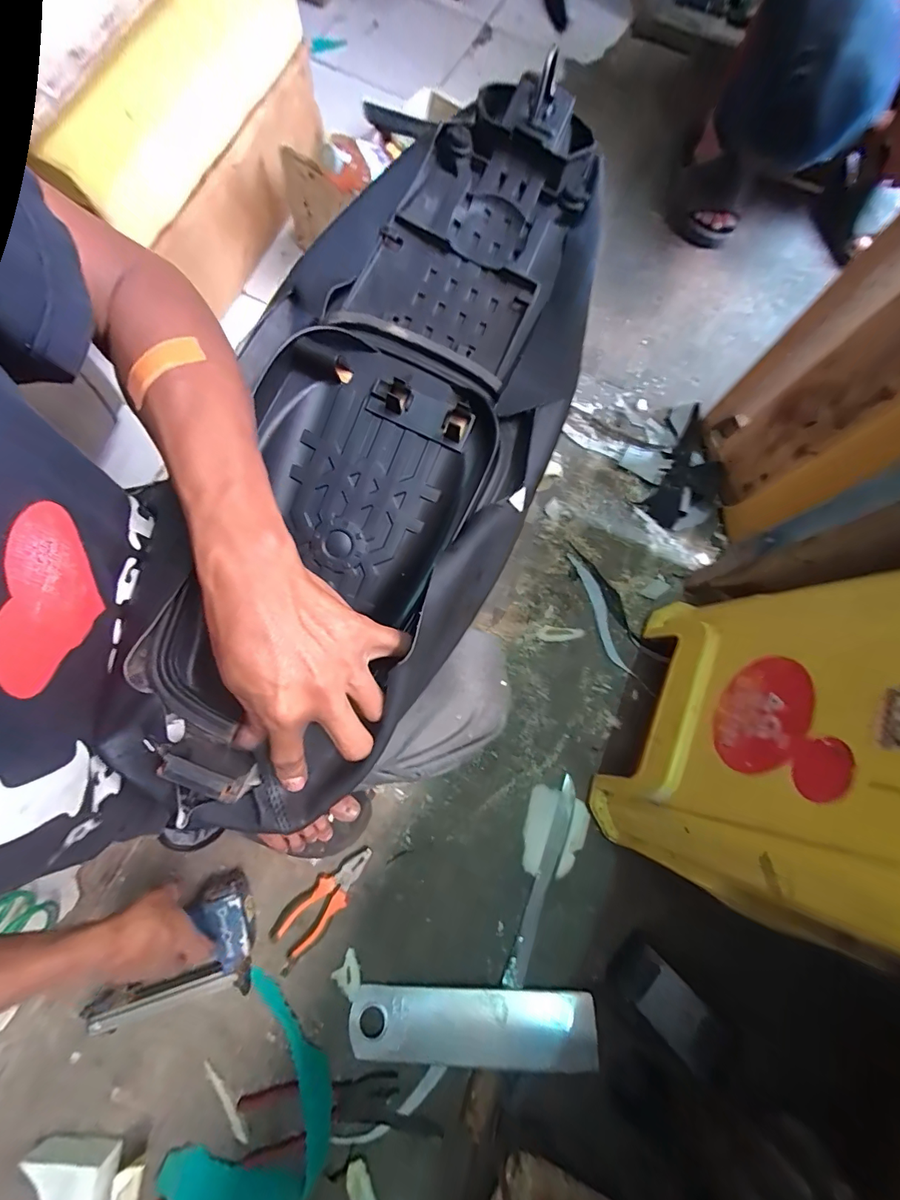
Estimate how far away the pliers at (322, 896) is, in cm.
59.8
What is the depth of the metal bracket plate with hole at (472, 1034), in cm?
56.4
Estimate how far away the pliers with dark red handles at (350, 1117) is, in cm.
54.9
